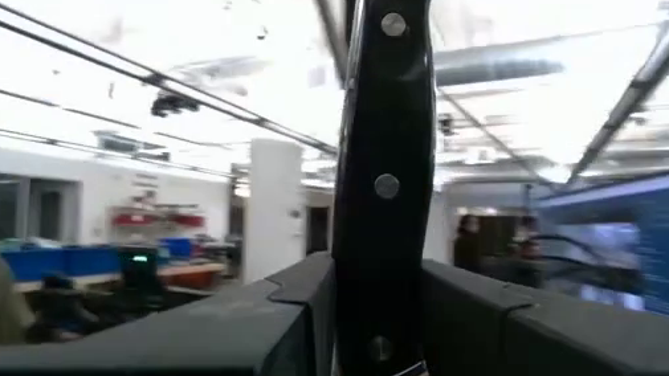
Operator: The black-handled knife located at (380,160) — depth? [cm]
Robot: 10.1 centimeters.
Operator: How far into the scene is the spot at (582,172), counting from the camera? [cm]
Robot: 481.9 centimeters.
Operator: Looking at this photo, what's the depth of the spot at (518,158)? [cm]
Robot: 480.9 centimeters.
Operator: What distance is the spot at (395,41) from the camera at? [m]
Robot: 0.105 meters.
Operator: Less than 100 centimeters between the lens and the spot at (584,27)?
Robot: No.
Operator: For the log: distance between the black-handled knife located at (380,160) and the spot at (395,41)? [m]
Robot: 0.030 meters.
